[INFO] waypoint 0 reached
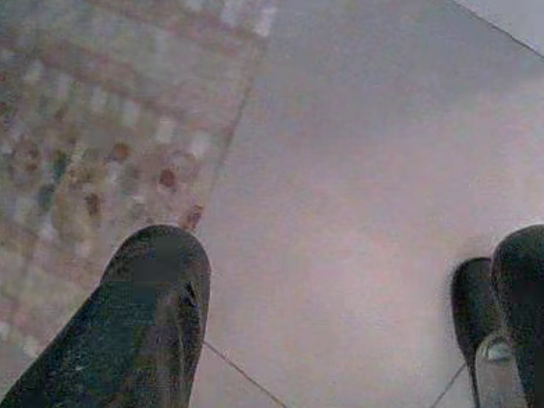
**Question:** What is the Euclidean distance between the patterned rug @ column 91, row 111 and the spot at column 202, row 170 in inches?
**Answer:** 6.4 inches

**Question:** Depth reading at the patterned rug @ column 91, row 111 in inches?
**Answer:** 28.3 inches

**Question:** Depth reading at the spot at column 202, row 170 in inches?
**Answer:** 26.5 inches

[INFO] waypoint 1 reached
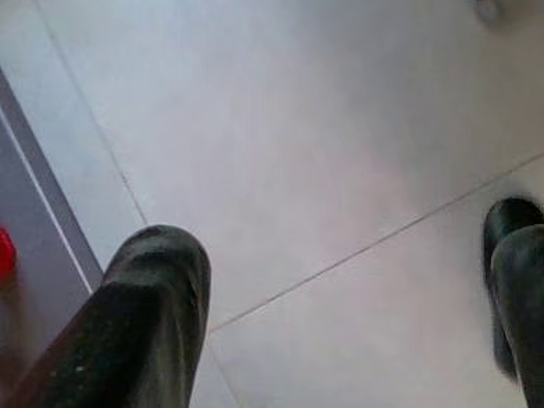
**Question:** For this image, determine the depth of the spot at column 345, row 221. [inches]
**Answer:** 25.7 inches

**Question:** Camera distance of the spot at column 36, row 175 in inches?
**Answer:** 30.4 inches

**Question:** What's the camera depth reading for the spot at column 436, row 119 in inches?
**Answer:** 24.3 inches

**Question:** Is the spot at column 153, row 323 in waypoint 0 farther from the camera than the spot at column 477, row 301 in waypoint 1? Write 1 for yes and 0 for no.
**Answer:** 0

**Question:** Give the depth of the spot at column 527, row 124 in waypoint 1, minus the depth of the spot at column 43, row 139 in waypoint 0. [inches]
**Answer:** -5.9 inches

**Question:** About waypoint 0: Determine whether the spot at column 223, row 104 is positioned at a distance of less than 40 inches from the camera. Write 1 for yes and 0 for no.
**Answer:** 1

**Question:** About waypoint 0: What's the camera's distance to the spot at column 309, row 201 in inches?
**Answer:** 25.1 inches

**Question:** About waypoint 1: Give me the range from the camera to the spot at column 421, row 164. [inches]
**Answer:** 24.6 inches

